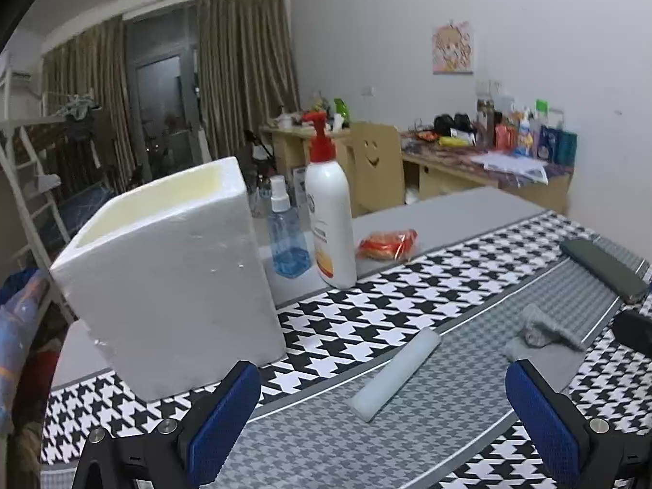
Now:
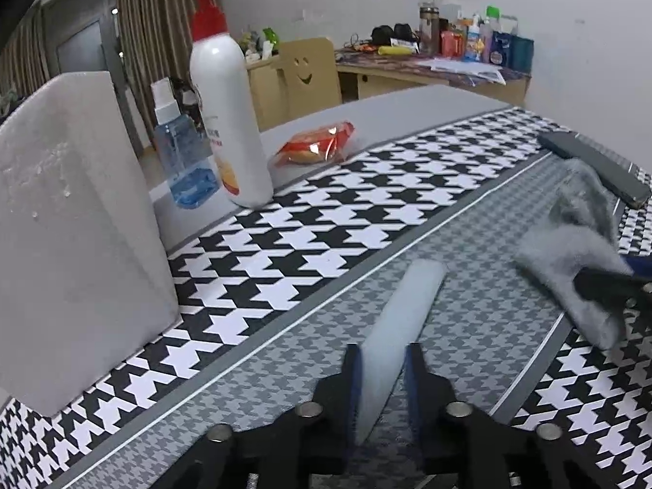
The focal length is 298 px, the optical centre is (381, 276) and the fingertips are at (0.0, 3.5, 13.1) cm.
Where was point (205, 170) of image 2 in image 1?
[303, 251]
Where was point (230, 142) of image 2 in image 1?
[333, 242]
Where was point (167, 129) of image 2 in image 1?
[280, 216]
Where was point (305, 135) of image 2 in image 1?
[380, 236]
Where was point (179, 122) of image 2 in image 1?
[289, 213]
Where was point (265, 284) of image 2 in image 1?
[350, 344]
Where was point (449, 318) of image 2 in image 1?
[445, 390]
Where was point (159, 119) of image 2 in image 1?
[274, 206]
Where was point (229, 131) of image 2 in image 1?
[333, 234]
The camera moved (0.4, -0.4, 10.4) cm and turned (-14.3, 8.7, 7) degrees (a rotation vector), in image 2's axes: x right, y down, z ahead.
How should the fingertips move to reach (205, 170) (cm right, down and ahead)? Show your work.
Match in image 1: (303, 251)
Lens distortion: too large to triangulate
Estimated depth ~ 23.2 cm
Right of the camera ~ -16.7 cm
Down from the camera ~ -10.0 cm
Offset = (right, down, depth) - fingertips = (-16.7, -10.0, 23.2) - (0.0, 3.5, 13.1) = (-16.7, -13.5, 10.1) cm
Between the fingers? no
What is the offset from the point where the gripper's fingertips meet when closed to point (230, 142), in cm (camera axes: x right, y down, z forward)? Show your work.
Match in image 1: (333, 242)
Lens distortion: too large to triangulate
Estimated depth ~ 18.1 cm
Right of the camera ~ -11.0 cm
Down from the camera ~ -9.8 cm
Offset = (right, down, depth) - fingertips = (-11.0, -9.8, 18.1) - (0.0, 3.5, 13.1) = (-11.0, -13.3, 5.0) cm
Between the fingers? no
